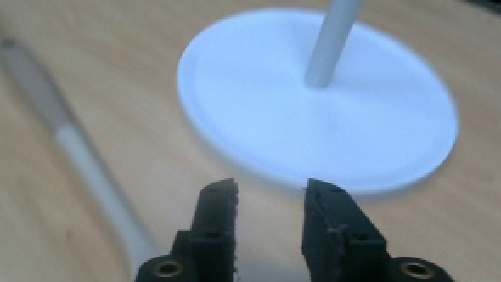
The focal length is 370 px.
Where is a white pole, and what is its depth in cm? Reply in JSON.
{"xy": [318, 72], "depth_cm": 26.5}
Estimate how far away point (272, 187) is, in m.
0.227
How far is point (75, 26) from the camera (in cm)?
31.5
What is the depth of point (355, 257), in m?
0.073
